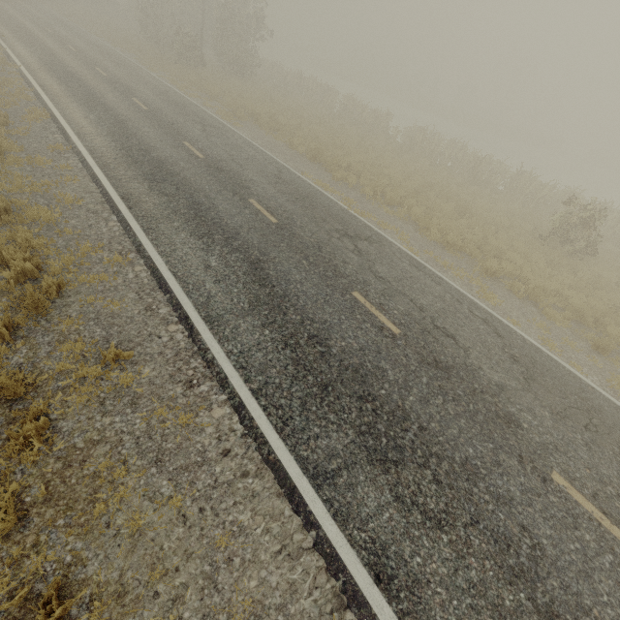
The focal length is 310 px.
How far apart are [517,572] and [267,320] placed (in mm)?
5283

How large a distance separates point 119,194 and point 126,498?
796cm

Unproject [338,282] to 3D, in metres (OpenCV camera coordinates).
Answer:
(0.72, -0.69, 7.78)

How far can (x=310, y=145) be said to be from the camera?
1673cm

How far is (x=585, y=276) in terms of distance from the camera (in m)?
12.0

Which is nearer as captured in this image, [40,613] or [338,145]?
[40,613]

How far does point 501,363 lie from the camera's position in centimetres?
700

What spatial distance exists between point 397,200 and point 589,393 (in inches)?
376

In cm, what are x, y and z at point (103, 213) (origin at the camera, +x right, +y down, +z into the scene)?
(-535, -249, 802)

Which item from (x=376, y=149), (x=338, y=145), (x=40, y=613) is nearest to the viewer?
(x=40, y=613)

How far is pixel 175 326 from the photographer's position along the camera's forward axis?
5.87 meters

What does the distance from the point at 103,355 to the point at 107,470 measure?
1.85 metres

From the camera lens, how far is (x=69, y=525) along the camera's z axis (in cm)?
350

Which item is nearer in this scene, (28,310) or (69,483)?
(69,483)

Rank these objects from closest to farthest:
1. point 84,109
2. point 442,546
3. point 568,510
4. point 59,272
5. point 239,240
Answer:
1. point 442,546
2. point 568,510
3. point 59,272
4. point 239,240
5. point 84,109

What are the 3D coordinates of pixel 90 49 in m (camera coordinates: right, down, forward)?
(-15.07, -17.87, 21.30)

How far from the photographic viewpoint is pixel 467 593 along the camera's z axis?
12.2 ft

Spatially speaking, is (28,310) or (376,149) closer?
(28,310)

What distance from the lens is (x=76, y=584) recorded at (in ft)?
10.5

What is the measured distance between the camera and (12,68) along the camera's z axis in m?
15.0

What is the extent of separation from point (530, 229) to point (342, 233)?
36.7ft

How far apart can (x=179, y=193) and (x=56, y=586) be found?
353 inches
